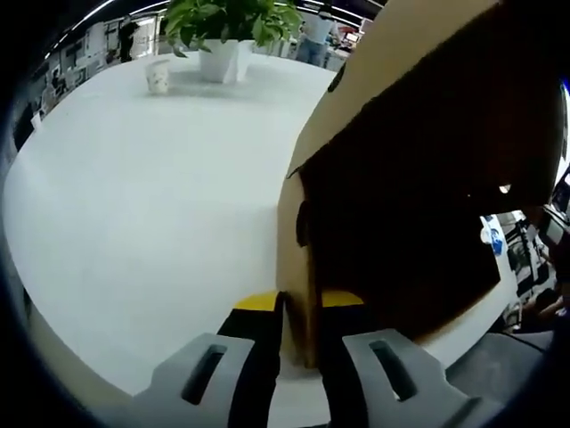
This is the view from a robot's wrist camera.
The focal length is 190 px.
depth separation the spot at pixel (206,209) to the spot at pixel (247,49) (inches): 6
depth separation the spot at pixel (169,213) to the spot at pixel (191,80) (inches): 9
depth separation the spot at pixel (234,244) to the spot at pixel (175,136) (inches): 3
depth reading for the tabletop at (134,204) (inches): 6
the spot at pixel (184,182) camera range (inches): 8
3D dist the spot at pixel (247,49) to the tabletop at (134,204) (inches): 18
